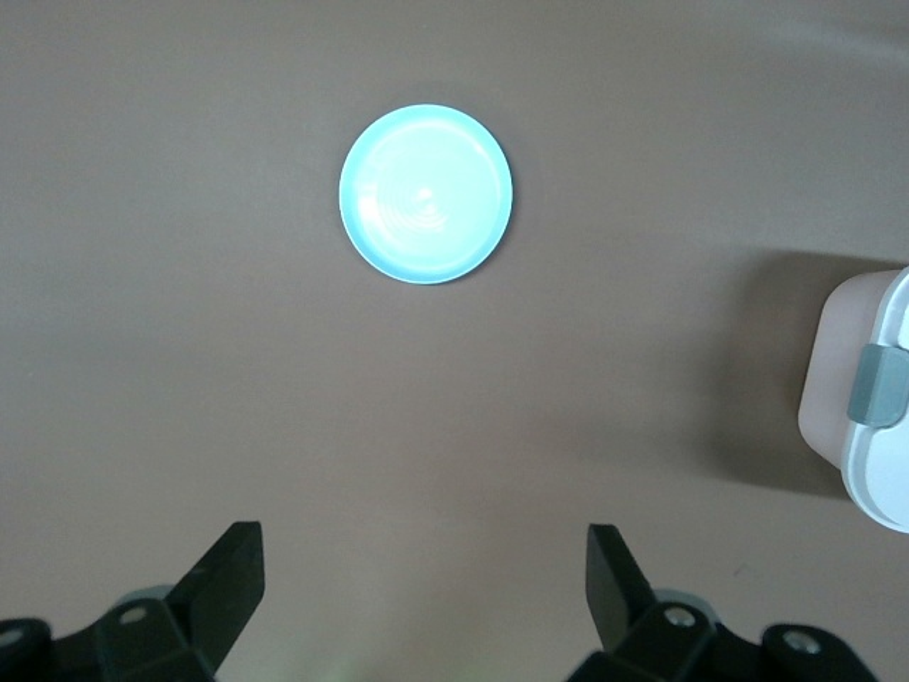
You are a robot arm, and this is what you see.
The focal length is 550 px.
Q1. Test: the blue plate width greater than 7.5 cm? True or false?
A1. true

